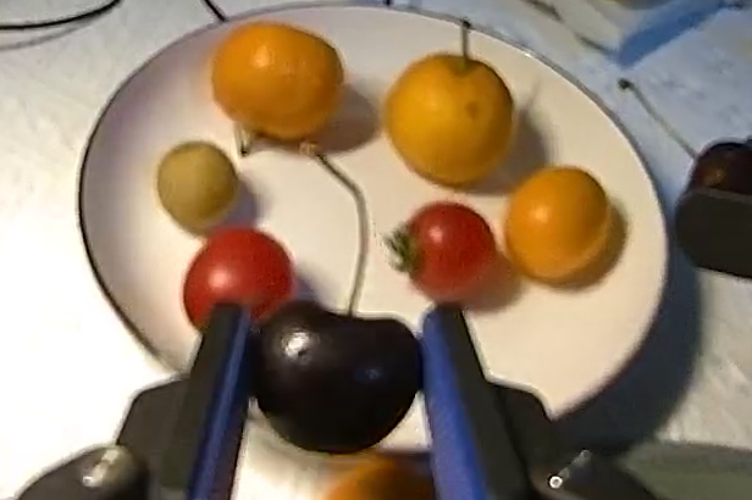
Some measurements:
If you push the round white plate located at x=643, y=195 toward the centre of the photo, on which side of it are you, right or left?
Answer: right
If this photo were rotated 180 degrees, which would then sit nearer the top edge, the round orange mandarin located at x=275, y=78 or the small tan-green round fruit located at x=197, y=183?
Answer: the small tan-green round fruit
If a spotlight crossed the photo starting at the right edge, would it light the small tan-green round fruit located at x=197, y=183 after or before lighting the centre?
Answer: after
